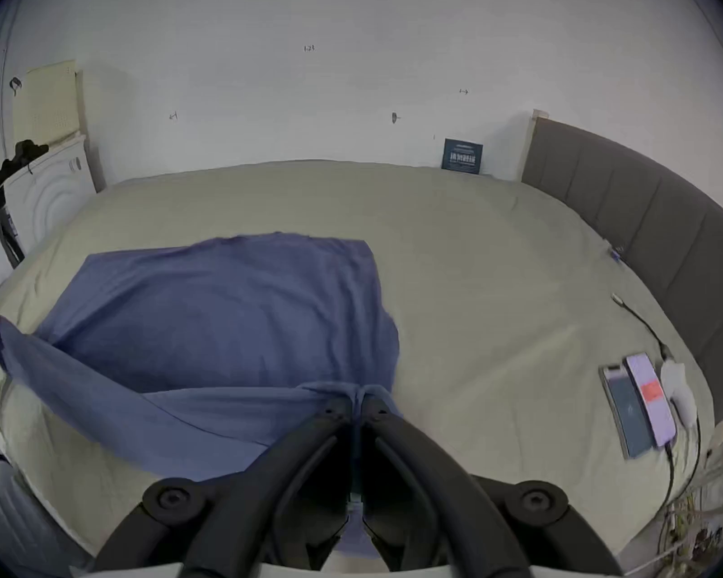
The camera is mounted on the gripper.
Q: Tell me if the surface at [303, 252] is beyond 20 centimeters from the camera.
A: yep
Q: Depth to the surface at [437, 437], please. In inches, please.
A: 8 inches
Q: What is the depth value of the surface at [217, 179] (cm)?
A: 74 centimeters
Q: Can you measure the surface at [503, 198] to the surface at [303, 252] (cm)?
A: 64 centimeters
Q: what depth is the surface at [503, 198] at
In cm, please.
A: 66 centimeters
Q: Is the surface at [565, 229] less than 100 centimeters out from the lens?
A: yep
